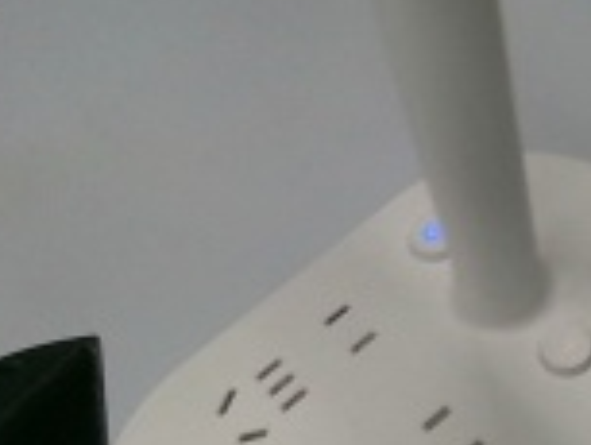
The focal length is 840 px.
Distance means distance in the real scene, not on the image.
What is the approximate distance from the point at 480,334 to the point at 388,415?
0.107ft

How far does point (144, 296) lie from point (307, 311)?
8.5 cm

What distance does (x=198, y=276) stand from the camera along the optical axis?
301mm

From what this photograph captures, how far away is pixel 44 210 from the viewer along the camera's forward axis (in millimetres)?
350

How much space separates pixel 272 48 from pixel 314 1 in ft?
0.10

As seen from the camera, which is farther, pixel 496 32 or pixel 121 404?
pixel 121 404

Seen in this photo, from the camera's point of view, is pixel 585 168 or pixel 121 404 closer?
pixel 585 168

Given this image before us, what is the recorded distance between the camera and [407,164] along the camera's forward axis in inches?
11.82

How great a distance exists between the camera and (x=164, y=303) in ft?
0.98

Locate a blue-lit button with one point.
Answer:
[430, 237]

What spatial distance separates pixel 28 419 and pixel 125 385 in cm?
21.1

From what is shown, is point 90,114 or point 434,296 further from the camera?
point 90,114

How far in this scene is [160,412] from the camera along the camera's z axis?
0.773ft

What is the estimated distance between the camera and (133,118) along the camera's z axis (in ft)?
1.20

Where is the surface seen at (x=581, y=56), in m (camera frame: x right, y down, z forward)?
(0.105, -0.061, 0.307)

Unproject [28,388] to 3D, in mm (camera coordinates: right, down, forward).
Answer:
(-25, 16, 80)

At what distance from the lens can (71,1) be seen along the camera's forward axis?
17.10 inches

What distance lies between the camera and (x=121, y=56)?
39.6cm
